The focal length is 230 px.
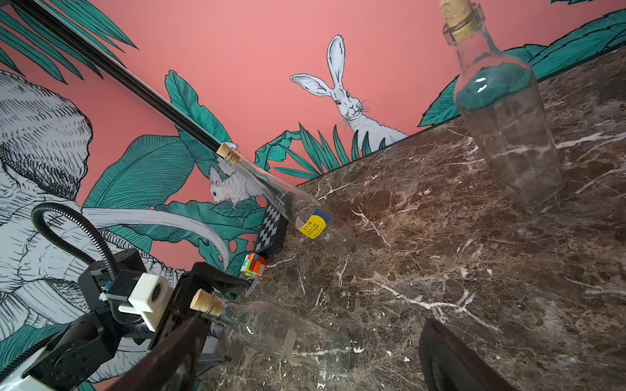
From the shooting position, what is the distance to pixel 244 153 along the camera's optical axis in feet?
2.981

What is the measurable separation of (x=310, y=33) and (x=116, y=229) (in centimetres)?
73.4

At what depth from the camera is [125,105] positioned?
739mm

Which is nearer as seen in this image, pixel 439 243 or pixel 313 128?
pixel 439 243

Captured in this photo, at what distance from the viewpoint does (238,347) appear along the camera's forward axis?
628 mm

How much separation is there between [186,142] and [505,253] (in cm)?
94.6

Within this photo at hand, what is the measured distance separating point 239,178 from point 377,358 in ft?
2.606

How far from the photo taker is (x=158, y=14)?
0.572 meters

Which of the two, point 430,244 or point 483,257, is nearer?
point 483,257

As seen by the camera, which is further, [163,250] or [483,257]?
[163,250]

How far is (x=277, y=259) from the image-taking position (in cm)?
73.1

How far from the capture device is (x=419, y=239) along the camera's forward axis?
1.346ft

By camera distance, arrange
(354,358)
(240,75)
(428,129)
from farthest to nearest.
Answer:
(240,75) > (428,129) > (354,358)

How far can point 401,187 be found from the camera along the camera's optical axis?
0.508 meters

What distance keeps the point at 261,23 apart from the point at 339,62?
194mm

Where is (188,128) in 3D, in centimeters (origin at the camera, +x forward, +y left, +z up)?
(84.1, 46.5, 23.3)

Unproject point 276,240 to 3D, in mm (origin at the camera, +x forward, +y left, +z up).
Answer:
(741, 120, -138)

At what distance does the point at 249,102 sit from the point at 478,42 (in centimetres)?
61.3

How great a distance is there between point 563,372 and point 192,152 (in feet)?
3.265

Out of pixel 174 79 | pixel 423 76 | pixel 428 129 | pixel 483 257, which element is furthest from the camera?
pixel 174 79

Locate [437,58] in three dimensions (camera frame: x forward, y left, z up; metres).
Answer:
(0.466, -0.250, 0.258)

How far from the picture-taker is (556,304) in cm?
25.2

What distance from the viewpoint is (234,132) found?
2.722 feet
